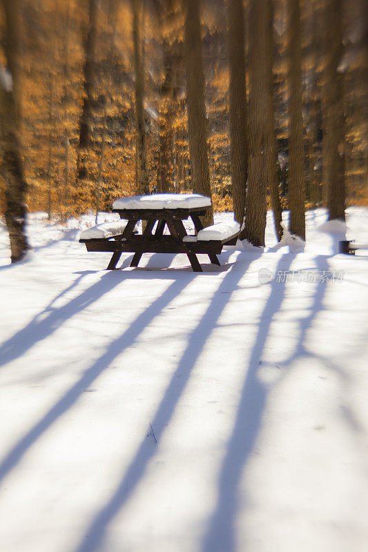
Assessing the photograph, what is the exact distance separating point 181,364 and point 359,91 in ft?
48.8

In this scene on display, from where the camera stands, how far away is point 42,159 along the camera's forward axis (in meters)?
13.6

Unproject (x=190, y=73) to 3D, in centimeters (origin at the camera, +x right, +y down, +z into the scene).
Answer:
(12, -407, 831)

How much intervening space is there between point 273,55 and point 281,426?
12416 millimetres

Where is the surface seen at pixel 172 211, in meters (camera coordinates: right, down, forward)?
(-0.15, -0.84, 5.37)

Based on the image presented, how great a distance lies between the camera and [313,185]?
65.9 feet

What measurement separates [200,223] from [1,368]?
4.43 m

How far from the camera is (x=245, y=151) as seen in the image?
8.72 metres

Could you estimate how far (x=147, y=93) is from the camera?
1509cm

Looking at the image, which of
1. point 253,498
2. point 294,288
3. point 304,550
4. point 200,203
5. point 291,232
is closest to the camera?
point 304,550

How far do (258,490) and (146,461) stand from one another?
0.44 metres

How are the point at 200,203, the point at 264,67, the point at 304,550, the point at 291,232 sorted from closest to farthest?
1. the point at 304,550
2. the point at 200,203
3. the point at 264,67
4. the point at 291,232

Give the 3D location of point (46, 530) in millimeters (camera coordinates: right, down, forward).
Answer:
(-431, 797, 1298)

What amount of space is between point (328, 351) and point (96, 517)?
1787 mm

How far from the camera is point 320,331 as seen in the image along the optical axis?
3.01 meters

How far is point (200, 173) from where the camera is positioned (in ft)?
27.7

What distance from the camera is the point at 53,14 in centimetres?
1311

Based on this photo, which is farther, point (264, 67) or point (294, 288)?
point (264, 67)

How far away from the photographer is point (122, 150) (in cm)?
1468

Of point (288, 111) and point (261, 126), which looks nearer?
point (261, 126)

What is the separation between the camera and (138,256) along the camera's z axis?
610cm

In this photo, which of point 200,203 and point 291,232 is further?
point 291,232

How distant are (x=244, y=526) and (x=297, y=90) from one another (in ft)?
34.3
